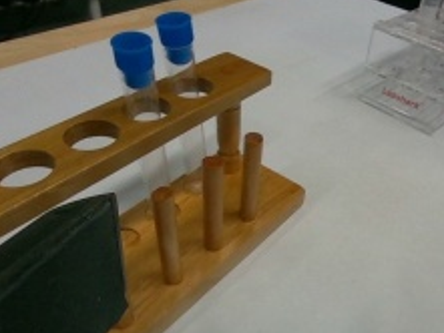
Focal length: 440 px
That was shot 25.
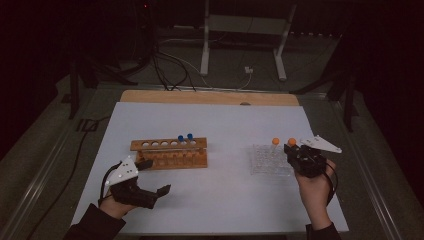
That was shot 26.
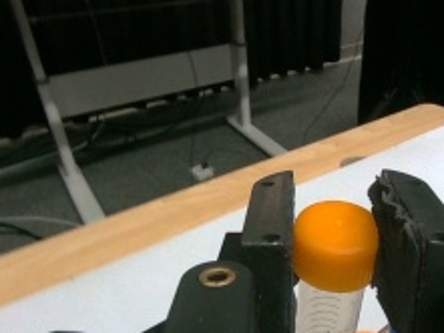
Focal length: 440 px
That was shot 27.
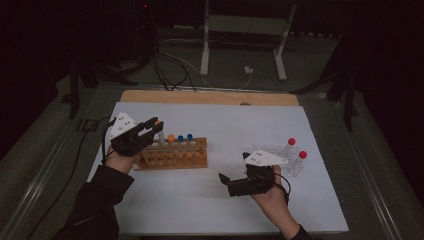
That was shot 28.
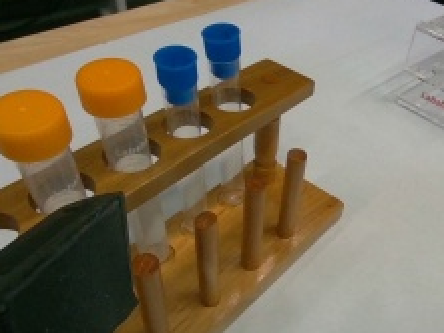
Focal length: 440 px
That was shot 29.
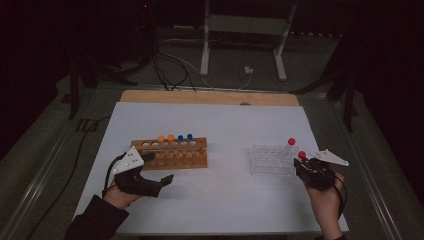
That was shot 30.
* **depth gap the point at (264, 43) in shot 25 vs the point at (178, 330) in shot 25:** 0.270 m
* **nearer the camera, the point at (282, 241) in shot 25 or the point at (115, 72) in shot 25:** the point at (282, 241) in shot 25
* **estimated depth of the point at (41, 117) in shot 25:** 0.366 m
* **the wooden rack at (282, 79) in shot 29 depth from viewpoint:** 0.234 m
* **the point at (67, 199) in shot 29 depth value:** 0.159 m
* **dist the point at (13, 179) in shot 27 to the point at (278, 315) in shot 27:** 1.905 m
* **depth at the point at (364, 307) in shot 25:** 0.223 m
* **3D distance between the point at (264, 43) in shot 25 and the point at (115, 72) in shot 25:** 0.164 m
